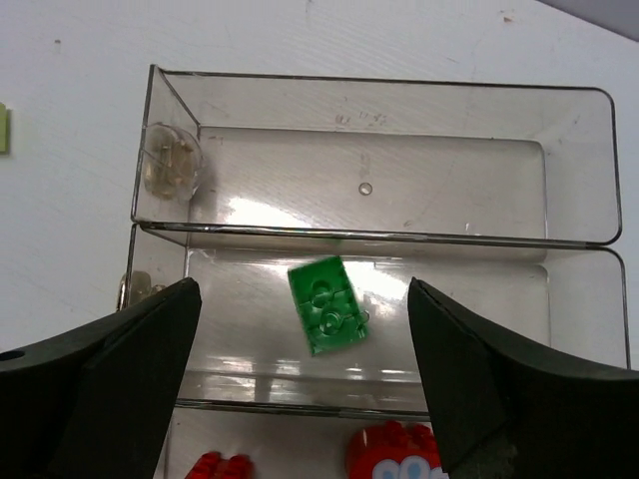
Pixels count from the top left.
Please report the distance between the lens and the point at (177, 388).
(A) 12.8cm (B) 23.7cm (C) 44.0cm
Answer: A
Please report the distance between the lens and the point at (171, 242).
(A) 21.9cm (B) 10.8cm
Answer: A
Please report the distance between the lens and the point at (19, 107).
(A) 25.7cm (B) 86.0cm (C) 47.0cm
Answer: A
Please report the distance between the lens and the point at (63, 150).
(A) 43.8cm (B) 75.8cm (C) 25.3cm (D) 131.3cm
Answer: C
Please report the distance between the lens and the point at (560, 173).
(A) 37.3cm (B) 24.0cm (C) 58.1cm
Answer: B
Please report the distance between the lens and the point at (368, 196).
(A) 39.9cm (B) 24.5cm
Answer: B
